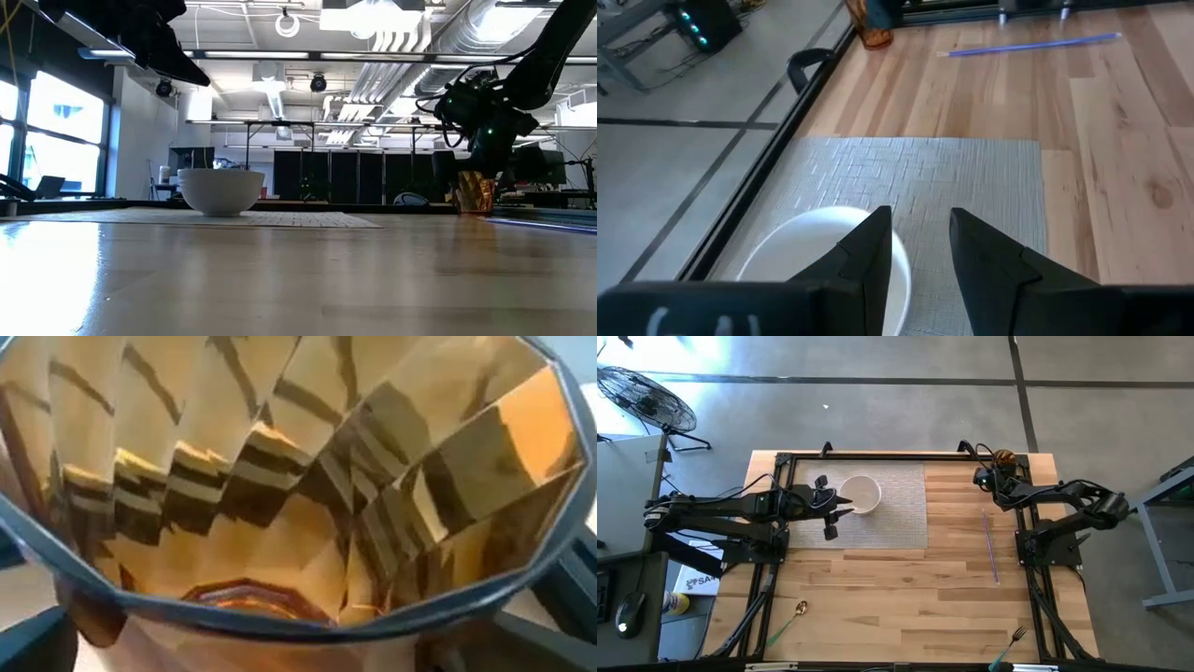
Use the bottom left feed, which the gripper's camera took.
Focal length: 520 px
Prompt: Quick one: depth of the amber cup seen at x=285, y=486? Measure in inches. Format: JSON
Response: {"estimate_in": 6.2}

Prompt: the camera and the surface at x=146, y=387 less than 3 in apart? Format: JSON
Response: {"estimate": false}

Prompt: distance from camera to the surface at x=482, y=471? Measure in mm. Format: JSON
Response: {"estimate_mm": 121}

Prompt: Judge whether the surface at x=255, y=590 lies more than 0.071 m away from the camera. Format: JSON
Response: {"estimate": true}

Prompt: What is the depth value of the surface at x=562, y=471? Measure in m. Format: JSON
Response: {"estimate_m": 0.102}

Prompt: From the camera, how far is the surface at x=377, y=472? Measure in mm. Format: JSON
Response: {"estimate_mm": 146}

